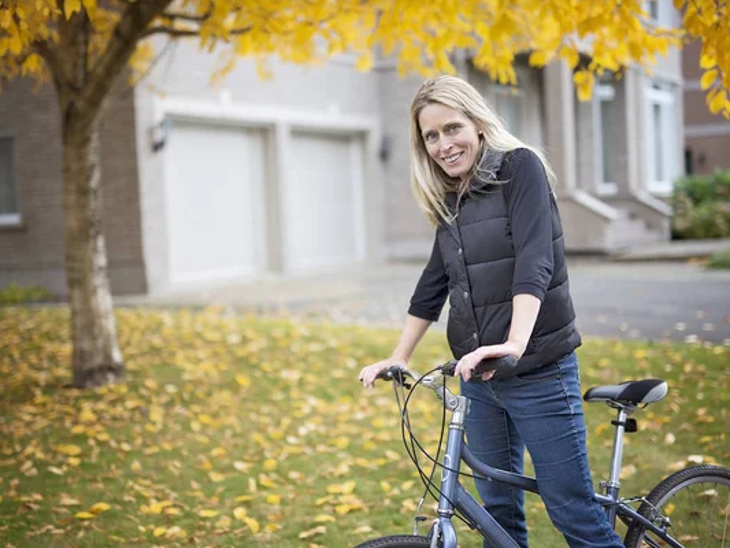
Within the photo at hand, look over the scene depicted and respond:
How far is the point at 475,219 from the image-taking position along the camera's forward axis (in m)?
2.98

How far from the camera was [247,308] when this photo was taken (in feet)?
40.0

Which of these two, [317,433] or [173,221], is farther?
[173,221]

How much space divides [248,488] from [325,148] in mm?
13152

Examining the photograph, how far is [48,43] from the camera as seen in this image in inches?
290

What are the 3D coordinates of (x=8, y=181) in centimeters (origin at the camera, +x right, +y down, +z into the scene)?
(-584, -152, 1545)

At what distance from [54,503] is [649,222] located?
56.9ft

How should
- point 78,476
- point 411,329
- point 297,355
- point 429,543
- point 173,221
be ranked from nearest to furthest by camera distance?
point 429,543, point 411,329, point 78,476, point 297,355, point 173,221

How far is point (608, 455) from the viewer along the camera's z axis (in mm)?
5846

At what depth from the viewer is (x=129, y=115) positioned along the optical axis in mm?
13736

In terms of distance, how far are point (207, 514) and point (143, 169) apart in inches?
372

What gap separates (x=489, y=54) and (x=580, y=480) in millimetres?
4850

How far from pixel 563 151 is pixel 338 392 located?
12.0 metres

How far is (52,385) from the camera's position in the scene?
25.6ft

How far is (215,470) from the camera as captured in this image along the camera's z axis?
19.4ft

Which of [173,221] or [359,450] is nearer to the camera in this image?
[359,450]

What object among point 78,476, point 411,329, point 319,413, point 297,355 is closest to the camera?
point 411,329

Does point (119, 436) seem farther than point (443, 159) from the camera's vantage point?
Yes

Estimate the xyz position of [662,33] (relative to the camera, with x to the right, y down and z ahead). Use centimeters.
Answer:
(210, -170, 670)

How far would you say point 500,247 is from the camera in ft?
9.62

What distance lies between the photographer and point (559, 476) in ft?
9.62

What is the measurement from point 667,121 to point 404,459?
19.8m

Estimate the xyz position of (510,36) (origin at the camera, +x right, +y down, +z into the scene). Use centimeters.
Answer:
(108, -176, 701)
